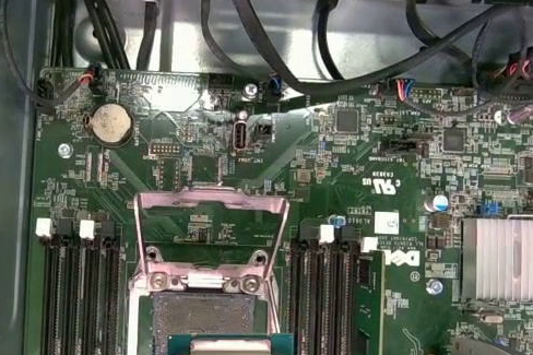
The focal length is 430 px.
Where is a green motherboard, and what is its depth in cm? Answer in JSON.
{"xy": [345, 226], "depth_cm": 21.1}
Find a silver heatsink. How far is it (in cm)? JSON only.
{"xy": [508, 253], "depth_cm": 21.7}
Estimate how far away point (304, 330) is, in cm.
22.2
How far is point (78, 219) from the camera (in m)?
0.222
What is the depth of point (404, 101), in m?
0.214
